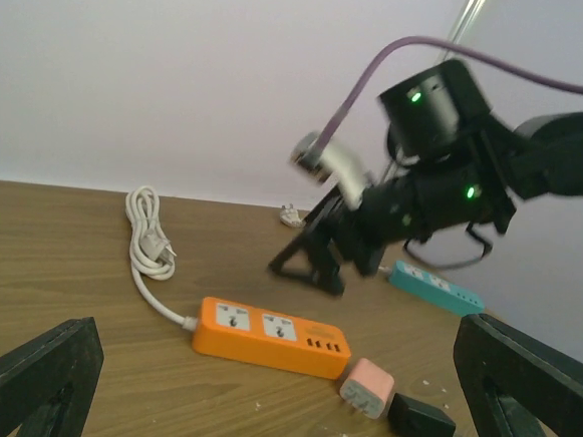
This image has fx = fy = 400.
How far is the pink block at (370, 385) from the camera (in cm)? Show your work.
Physical span ≈ 4.6 cm
Edges: (356, 407), (381, 369)
Span in pixels = √((381 − 356)² + (407 − 369)²) = 45 px
Depth = focal length × physical span ÷ span in pixels = 400 × 4.6 ÷ 45 = 40.9 cm
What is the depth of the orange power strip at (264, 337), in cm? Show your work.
Physical span ≈ 15.5 cm
Edges: (199, 323), (349, 356)
Span in pixels = √((349 − 199)² + (356 − 323)²) = 154 px
Depth = focal length × physical span ÷ span in pixels = 400 × 15.5 ÷ 154 = 40.3 cm
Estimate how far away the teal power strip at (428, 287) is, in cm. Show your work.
Physical span ≈ 16.1 cm
Edges: (392, 271), (482, 311)
Span in pixels = √((482 − 392)² + (311 − 271)²) = 98 px
Depth = focal length × physical span ÷ span in pixels = 400 × 16.1 ÷ 98 = 65.7 cm
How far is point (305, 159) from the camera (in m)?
0.342
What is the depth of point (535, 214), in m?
0.728
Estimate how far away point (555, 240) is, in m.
0.699
